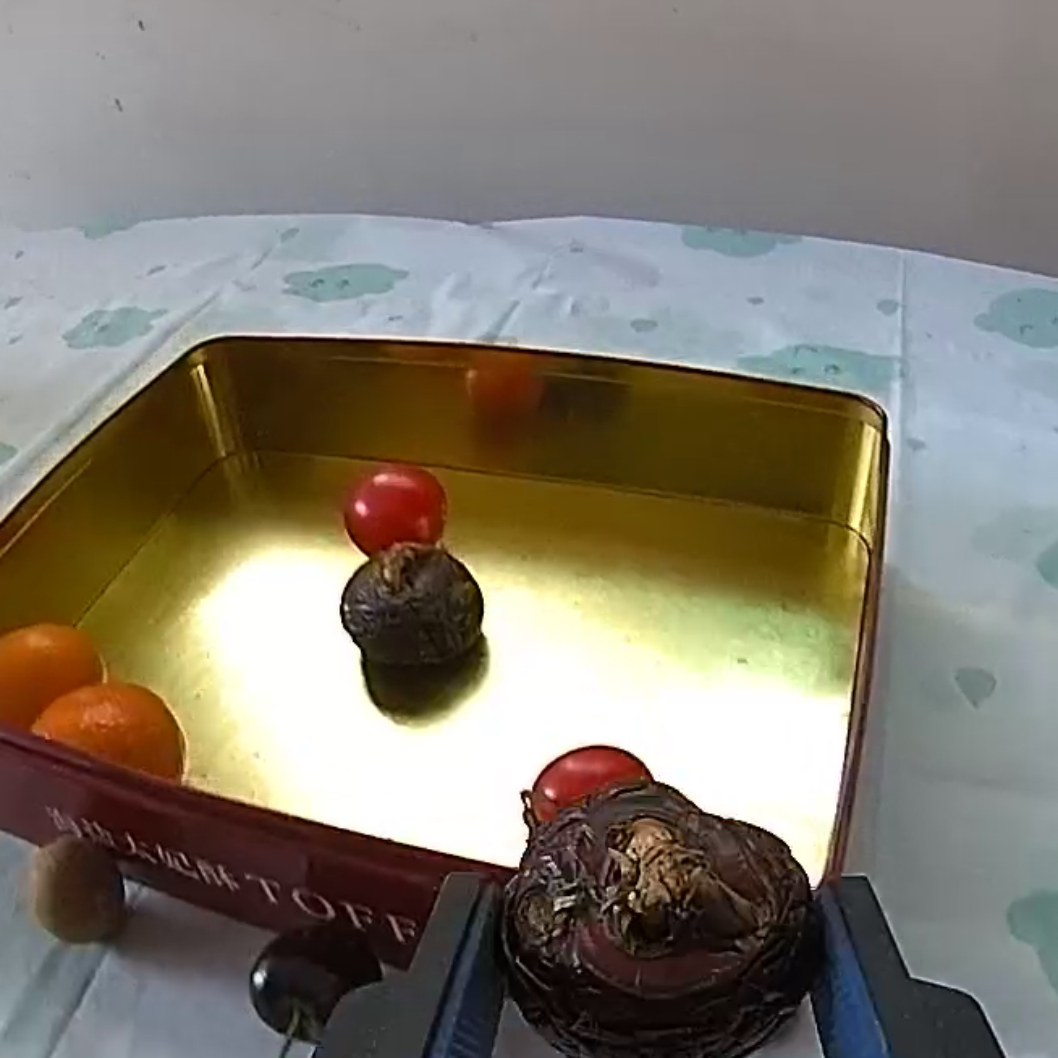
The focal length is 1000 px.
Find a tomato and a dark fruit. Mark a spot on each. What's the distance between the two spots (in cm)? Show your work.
Tomato: at (395, 505), depth ≈ 28.3 cm
Dark fruit: at (664, 935), depth ≈ 10.4 cm
Offset across the image ≈ 10.6 cm
Depth offset = 28.3 − 10.4 = 17.9 cm
Straight-line distance = √(offset across the image² + depth offset²) = √(10.6² + 17.9²) = 20.8 cm
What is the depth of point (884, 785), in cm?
24.1
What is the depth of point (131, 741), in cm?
21.0
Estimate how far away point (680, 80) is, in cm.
54.7
